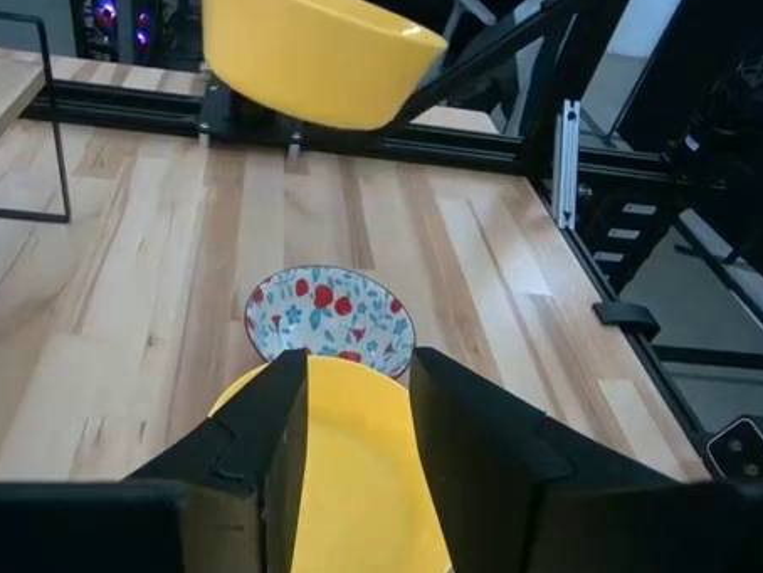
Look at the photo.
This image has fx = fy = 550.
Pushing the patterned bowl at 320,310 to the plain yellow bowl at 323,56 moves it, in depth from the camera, closer
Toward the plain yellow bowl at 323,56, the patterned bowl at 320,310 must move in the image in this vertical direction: up.
